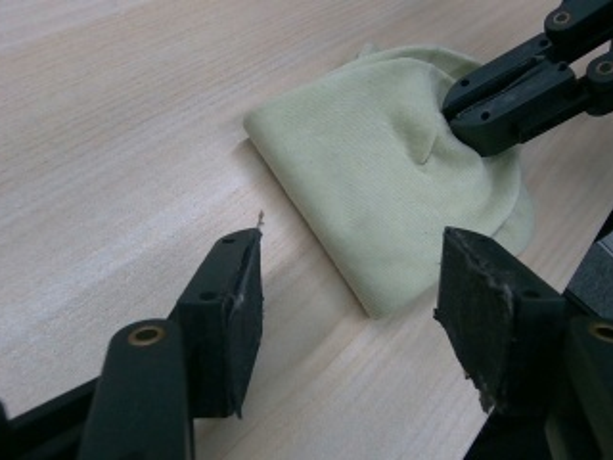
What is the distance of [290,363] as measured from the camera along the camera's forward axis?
0.398 feet

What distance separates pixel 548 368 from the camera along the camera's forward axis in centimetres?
6.5

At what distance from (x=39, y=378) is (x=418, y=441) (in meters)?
0.104

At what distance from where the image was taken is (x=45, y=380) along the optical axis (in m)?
0.103

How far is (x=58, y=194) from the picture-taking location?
0.400 ft

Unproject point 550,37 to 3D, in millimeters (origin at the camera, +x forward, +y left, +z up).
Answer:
(148, -89, 70)

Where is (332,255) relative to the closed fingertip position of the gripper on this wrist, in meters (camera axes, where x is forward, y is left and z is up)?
(0.022, 0.005, -0.001)

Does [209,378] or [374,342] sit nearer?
[209,378]

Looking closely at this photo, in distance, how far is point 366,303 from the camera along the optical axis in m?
0.132

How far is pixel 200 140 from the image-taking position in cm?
14.2

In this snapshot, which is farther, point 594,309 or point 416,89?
point 594,309

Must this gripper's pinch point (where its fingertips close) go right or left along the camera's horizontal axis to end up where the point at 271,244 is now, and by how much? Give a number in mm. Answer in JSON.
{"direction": "left", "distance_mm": 25}

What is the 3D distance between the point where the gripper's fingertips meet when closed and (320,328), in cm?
2.9

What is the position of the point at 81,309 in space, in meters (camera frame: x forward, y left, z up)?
(0.112, 0.060, -0.021)

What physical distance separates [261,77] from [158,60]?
37 mm

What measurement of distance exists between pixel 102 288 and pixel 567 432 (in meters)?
0.110

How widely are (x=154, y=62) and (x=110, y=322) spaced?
0.092 metres

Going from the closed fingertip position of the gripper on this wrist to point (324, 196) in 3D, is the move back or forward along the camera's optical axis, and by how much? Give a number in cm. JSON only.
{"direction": "forward", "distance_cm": 2.3}

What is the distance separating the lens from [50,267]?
11.4 centimetres

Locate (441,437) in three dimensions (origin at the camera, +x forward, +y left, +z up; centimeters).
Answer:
(12.5, -4.1, -6.3)

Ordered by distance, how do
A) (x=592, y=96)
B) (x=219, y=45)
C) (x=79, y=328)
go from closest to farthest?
(x=79, y=328), (x=592, y=96), (x=219, y=45)

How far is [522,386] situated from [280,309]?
7.4 cm

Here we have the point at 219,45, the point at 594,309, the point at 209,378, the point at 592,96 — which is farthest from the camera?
the point at 594,309

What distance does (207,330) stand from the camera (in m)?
0.072

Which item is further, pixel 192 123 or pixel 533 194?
pixel 533 194

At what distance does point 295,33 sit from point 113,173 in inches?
3.84

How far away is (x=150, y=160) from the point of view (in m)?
0.134
